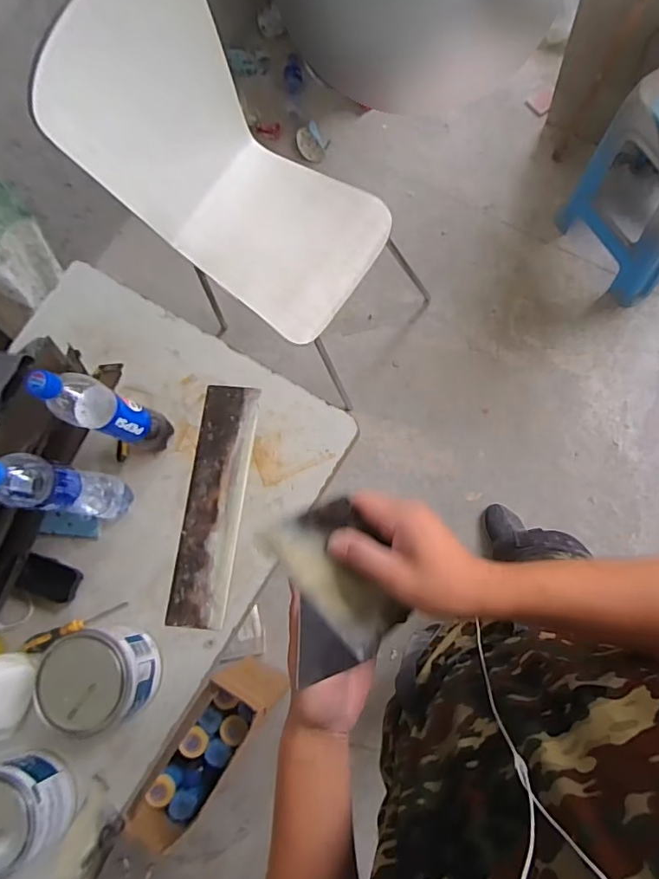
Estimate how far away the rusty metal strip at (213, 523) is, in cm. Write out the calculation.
Edge pixels: (235, 387), (193, 628)
Actual size parallel to the image plane ≈ 37.0 cm
Apparent size = √((235 − 193)² + (628 − 387)²) = 245 px
Focal length ≈ 510 px
Depth = focal length × actual size / apparent size = 510 × 37.0 / 245 = 77.0 cm
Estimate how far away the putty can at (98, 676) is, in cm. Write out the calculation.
Edge pixels: (34, 682), (160, 682)
Actual size parallel to the image plane ≈ 17.3 cm
Apparent size = 160 − 34 = 126 px
Depth = focal length × actual size / apparent size = 510 × 17.3 / 126 = 70.0 cm
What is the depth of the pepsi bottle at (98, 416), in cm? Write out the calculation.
Edge pixels: (27, 374), (167, 444)
Actual size parallel to the image plane ≈ 20.6 cm
Apparent size = √((167 − 27)² + (444 − 374)²) = 157 px
Depth = focal length × actual size / apparent size = 510 × 20.6 / 157 = 66.9 cm
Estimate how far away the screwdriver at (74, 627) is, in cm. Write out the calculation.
Edge pixels: (25, 654), (123, 601)
Actual size parallel to the image plane ≈ 16.3 cm
Apparent size = √((123 − 25)² + (654 − 601)²) = 111 px
Depth = focal length × actual size / apparent size = 510 × 16.3 / 111 = 74.9 cm
